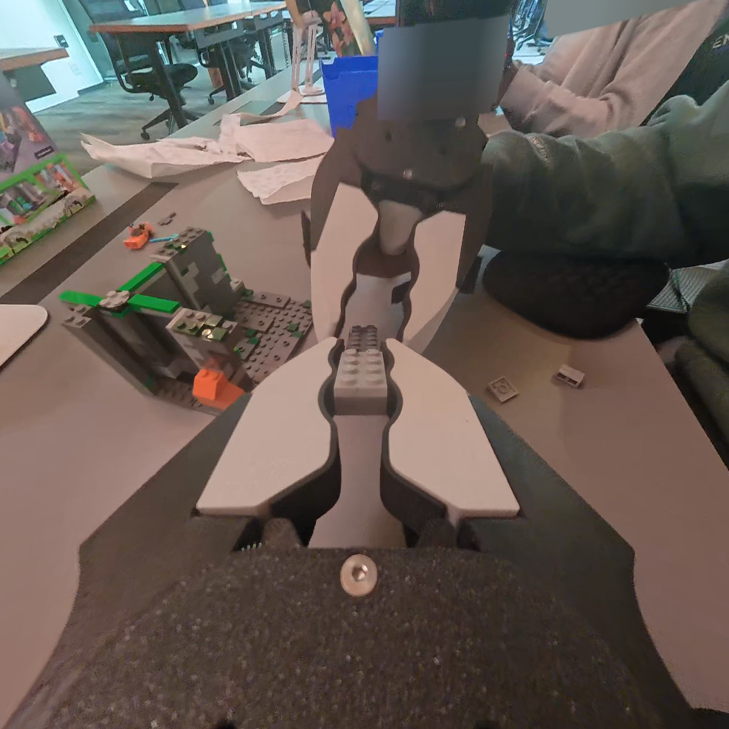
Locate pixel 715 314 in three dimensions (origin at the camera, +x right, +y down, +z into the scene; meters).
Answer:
(0.238, -0.034, 0.207)

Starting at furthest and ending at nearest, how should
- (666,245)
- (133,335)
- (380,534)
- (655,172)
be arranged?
(666,245), (655,172), (133,335), (380,534)

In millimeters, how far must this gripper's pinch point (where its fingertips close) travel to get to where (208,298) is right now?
177

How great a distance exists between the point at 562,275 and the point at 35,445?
16.90 inches

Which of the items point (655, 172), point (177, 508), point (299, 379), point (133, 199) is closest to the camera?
point (177, 508)

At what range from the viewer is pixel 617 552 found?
154mm

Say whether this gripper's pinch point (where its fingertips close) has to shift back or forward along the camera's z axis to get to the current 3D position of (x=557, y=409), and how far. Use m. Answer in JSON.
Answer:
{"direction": "forward", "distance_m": 0.070}

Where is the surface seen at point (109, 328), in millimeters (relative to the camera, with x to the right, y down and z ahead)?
(-161, -23, 193)

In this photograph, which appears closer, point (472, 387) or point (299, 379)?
point (299, 379)

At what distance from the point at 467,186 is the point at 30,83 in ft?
7.31

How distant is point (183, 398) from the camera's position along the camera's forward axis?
0.738 ft

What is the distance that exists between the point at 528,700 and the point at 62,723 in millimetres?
55

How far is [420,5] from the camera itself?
0.12 m

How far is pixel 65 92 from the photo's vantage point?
395.7 centimetres

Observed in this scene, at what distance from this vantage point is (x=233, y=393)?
0.666ft

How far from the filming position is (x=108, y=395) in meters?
0.23

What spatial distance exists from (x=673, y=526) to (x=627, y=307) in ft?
0.55

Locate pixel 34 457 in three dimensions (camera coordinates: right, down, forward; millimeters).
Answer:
(-219, 62, 203)

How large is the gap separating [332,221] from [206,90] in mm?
5603

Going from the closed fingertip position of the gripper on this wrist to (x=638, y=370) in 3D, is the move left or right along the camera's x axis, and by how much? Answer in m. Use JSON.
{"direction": "right", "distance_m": 0.209}

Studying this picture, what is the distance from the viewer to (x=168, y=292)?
221 millimetres

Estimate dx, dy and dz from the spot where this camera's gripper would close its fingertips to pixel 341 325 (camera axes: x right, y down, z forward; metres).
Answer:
(-0.011, -0.011, 0.017)

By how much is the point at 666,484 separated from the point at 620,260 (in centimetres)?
19.3

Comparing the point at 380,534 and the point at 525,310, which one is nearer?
the point at 380,534

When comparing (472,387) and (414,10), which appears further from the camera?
(472,387)

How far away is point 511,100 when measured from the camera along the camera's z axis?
66.9 centimetres

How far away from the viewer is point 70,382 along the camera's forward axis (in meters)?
0.24
